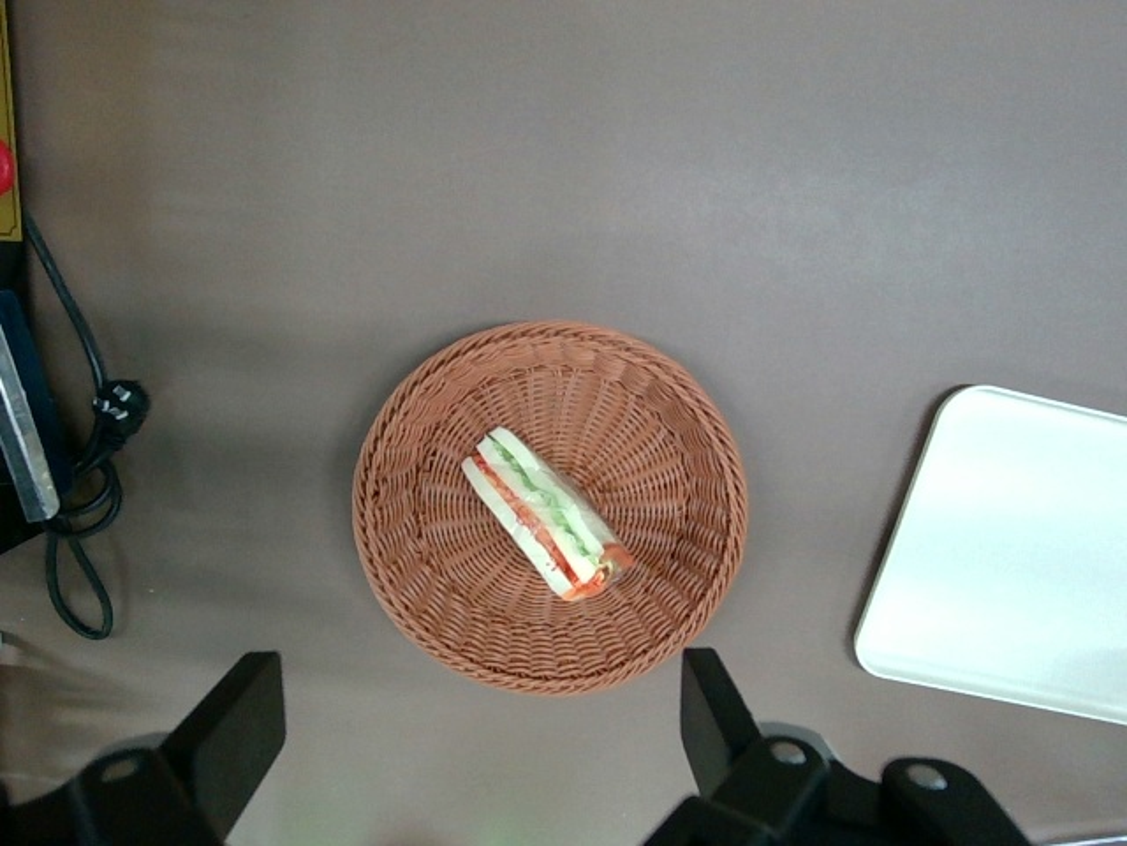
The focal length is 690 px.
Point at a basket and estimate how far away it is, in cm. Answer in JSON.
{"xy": [442, 584], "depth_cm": 55.9}
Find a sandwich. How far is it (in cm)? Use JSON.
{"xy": [543, 515], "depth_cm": 46.8}
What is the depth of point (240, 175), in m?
0.499
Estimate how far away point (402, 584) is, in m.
0.530
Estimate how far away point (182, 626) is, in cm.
58.8
